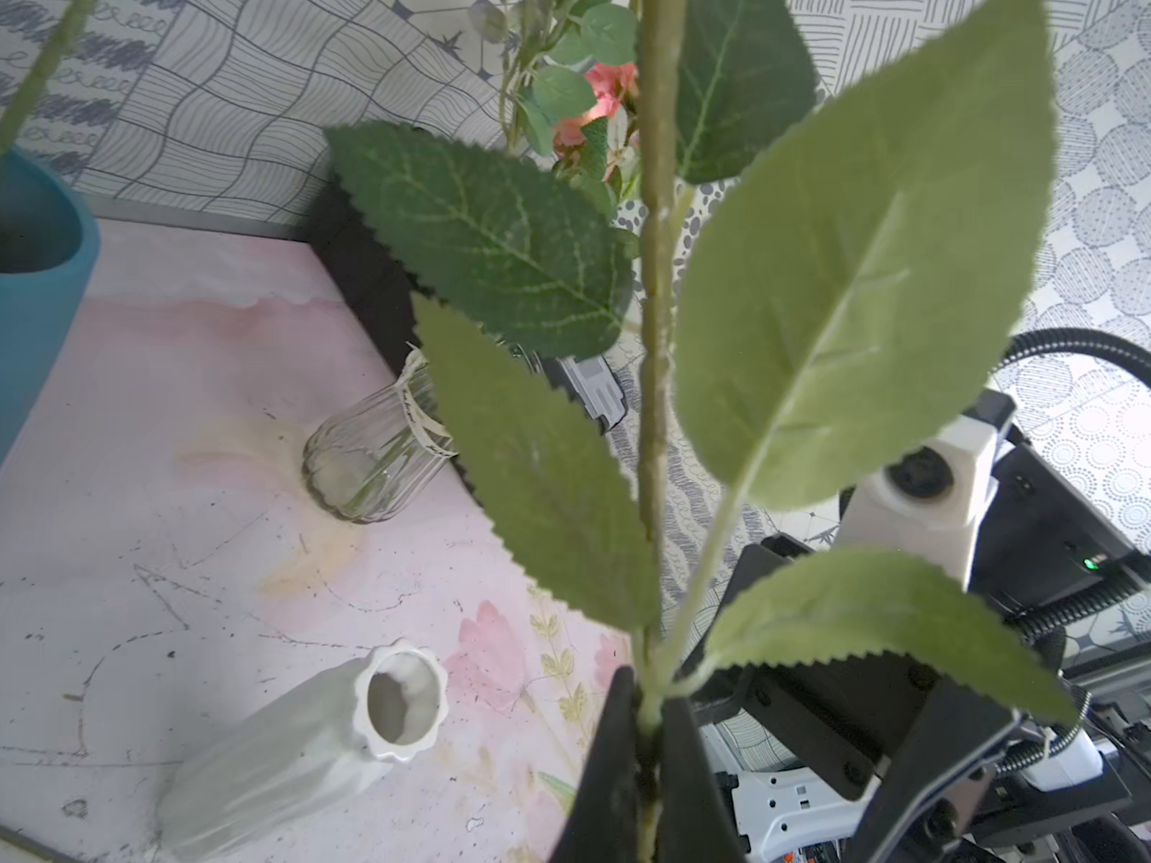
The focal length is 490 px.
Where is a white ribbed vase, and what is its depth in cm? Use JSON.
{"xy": [361, 717], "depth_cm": 21.7}
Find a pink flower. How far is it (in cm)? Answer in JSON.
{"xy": [485, 667], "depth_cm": 50.2}
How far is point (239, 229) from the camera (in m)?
0.523
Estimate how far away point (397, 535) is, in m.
0.490
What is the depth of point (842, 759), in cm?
18.2
